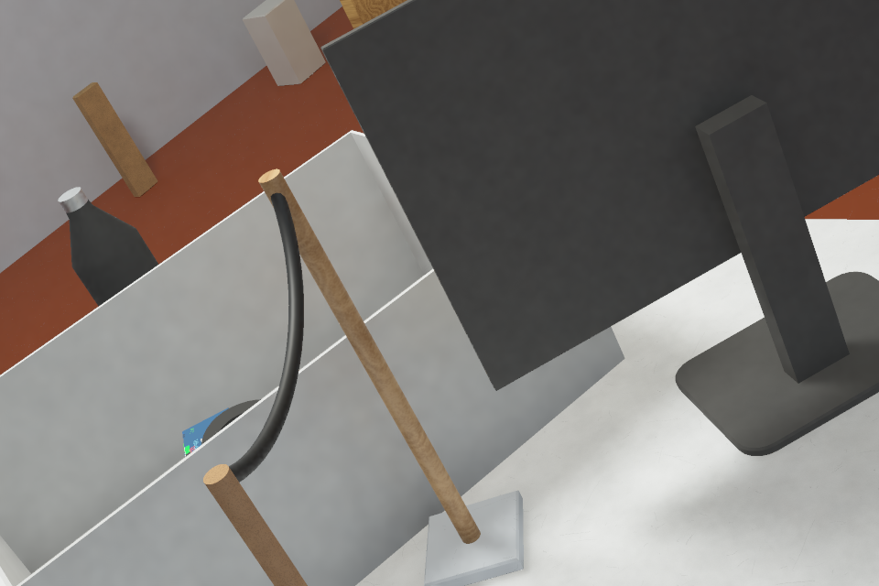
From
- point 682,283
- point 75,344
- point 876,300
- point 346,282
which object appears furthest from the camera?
point 346,282

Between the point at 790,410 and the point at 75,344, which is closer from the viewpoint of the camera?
the point at 790,410

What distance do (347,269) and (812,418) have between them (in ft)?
2.15

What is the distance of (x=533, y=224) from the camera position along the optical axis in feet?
3.53

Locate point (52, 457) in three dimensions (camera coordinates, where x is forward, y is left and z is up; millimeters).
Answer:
(1463, 434, -185)

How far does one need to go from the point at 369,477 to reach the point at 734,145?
1.471ft

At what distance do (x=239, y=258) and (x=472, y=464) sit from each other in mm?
423

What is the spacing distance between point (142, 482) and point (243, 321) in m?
0.22

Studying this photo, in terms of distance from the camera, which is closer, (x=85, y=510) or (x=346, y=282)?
(x=85, y=510)

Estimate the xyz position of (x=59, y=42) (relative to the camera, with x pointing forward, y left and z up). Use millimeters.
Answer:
(4279, 1249, 822)

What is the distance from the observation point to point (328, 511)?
1.20m

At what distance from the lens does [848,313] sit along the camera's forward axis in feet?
4.07

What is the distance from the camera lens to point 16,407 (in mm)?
1429

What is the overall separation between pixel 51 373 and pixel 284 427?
1.348 feet

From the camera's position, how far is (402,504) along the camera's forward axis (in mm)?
1241

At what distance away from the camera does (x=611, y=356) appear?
4.390 feet

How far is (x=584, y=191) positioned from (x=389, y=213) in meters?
0.57

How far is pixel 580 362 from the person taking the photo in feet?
4.32

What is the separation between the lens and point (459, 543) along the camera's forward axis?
1.20 metres

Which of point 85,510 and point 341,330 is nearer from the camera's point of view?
point 85,510

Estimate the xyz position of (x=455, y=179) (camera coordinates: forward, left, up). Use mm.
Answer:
(1041, -13, 90)

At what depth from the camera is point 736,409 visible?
1.20m

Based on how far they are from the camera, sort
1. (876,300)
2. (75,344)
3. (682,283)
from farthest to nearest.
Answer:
(75,344) → (876,300) → (682,283)
